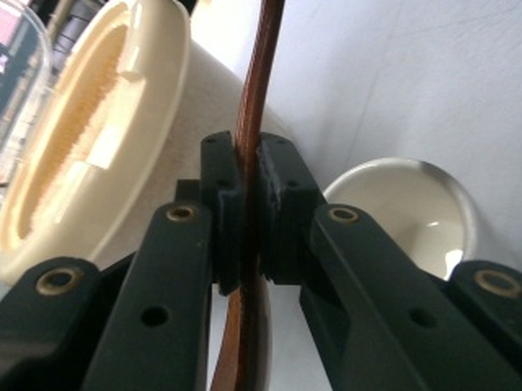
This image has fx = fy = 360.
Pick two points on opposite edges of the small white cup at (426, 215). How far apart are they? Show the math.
Real size ≈ 5.3 cm
Opposite edges: (358, 166), (477, 252)
Size in pixels = sqrt((477 - 358)^2 + (252 - 166)^2) = 147 px
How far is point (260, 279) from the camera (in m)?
0.10
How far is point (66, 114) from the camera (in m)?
0.26
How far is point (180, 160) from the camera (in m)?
0.17
